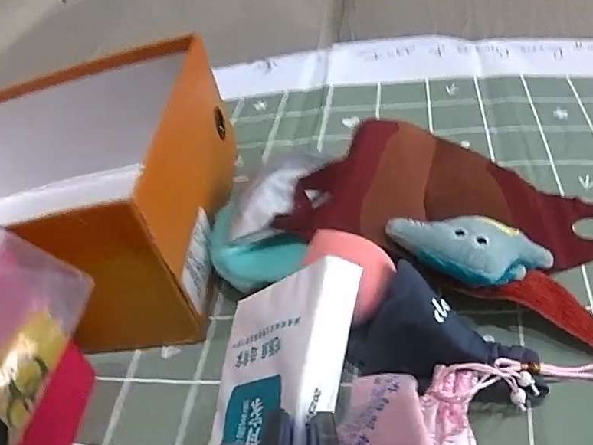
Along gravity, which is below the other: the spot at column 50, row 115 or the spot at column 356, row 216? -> the spot at column 356, row 216
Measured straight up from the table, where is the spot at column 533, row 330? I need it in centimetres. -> about 0.0 cm
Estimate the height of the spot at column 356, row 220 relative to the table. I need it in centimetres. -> about 4.7 cm
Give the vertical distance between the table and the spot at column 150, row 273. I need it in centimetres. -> about 6.3 cm
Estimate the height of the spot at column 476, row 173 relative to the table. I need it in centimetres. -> about 1.7 cm
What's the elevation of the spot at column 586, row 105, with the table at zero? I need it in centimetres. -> about 0.0 cm
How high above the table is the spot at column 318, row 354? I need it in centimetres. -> about 13.1 cm
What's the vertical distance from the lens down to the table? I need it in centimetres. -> about 25.7 cm
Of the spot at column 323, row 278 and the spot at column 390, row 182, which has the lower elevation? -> the spot at column 390, row 182
